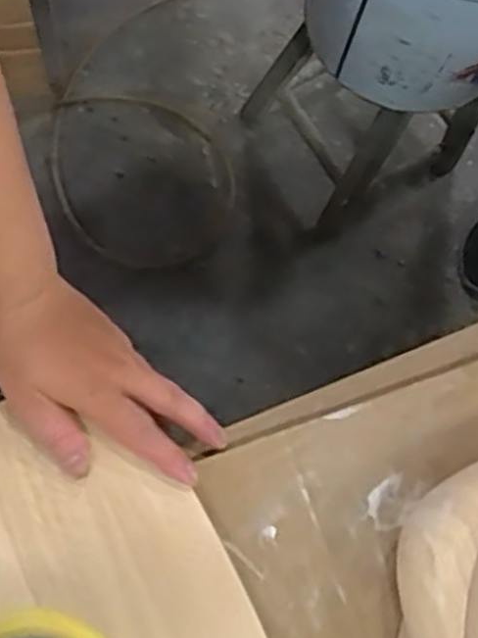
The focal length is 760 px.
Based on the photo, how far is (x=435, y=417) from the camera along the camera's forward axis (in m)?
0.525

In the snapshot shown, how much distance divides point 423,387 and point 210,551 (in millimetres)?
175

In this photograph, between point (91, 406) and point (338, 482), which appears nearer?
point (91, 406)

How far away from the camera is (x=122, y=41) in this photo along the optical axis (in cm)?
137.3

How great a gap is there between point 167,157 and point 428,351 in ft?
2.996

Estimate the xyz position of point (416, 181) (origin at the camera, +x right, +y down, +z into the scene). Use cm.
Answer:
(32.4, -25.3, 138.9)

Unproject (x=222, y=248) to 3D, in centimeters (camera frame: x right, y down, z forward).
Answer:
(-2.9, -12.9, 136.1)

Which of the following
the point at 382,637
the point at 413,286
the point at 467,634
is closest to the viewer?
the point at 467,634

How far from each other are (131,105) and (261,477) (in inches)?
39.43

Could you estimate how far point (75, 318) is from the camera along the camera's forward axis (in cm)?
47.3

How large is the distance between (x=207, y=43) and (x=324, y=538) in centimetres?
112.6

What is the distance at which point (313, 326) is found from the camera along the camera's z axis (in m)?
1.340

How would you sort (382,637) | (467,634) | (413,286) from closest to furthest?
1. (467,634)
2. (382,637)
3. (413,286)

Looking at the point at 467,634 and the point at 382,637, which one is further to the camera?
the point at 382,637

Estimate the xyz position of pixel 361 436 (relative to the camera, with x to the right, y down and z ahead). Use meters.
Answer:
(0.078, 0.071, 0.518)

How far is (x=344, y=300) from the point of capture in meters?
1.340

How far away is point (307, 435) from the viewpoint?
0.518 metres

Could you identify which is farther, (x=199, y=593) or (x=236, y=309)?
(x=236, y=309)

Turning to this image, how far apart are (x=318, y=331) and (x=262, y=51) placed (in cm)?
55.2

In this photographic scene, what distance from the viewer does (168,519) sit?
1.551 feet

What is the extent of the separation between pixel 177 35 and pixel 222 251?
1.405ft

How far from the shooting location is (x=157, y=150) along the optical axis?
1355mm

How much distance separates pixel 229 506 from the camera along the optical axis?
19.80 inches
